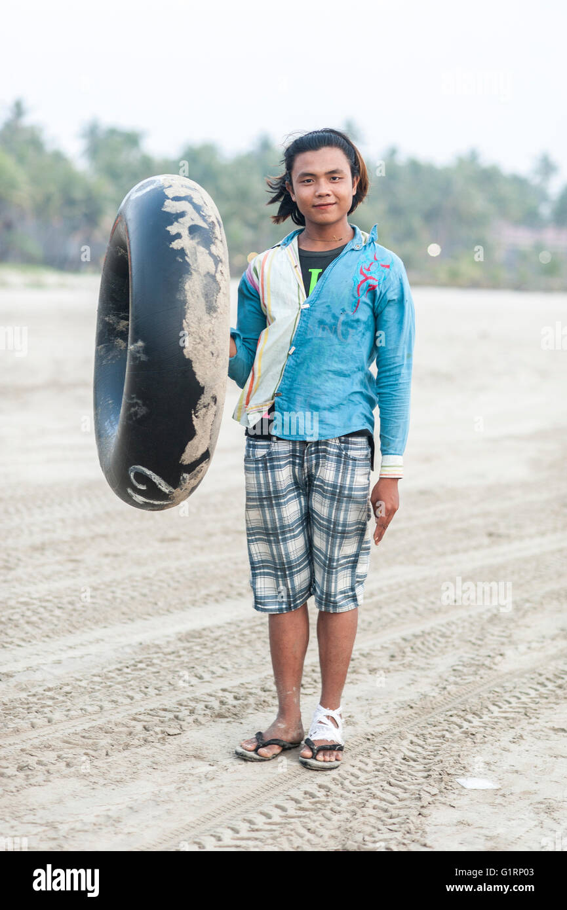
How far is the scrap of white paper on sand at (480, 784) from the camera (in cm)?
286.1
